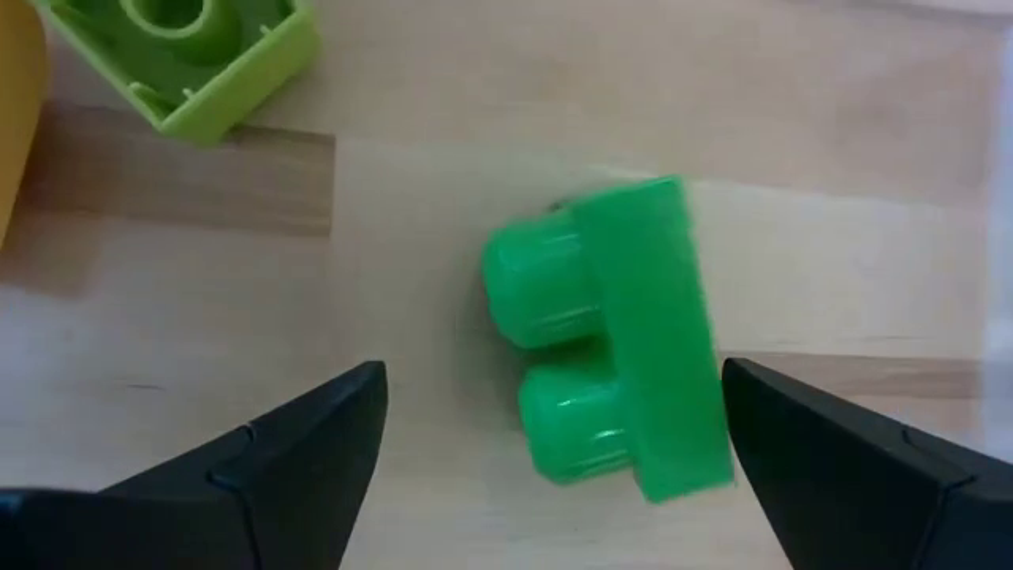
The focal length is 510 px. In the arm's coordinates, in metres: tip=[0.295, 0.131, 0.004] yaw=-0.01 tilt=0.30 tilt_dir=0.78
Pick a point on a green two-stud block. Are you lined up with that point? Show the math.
Green two-stud block: at (618, 349)
Spot straight below the gripper: (558, 379)
Offset right in the picture ~ 0.009 m
Offset up in the picture ~ 0.008 m
Picture right, in the arm's axes = (cos(yaw), sin(yaw)) = (cos(-0.01), sin(-0.01)) = (1.000, -0.010)
Picture up, in the arm's axes = (-sin(yaw), cos(yaw)) = (0.010, 1.000)
Move = offset right * picture right + offset up * picture up = 0.009 * (1.000, -0.010) + 0.008 * (0.010, 1.000) = (0.009, 0.008) m
Goal = tip + move = (0.295, 0.131) + (0.009, 0.008) = (0.304, 0.139) m
Length of the move = sqrt(0.009**2 + 0.008**2) = 0.012 m
Lined up (within 0.02 m)? 0.012 < 0.02, so yes
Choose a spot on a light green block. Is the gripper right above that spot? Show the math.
Light green block: at (190, 56)
Spot straight below the gripper: (558, 379)
Offset right in the picture ~ -0.067 m
Offset up in the picture ~ 0.062 m
Picture right, in the arm's axes = (cos(yaw), sin(yaw)) = (cos(-0.01), sin(-0.01)) = (1.000, -0.010)
Picture up, in the arm's axes = (-sin(yaw), cos(yaw)) = (0.010, 1.000)
Move = offset right * picture right + offset up * picture up = -0.067 * (1.000, -0.010) + 0.062 * (0.010, 1.000) = (-0.066, 0.063) m
Goal = tip + move = (0.295, 0.131) + (-0.066, 0.063) = (0.229, 0.194) m
Length of the move = sqrt((-0.066)**2 + 0.063**2) = 0.091 m
Lined up (within 0.02 m)? 0.091 >= 0.02, so no
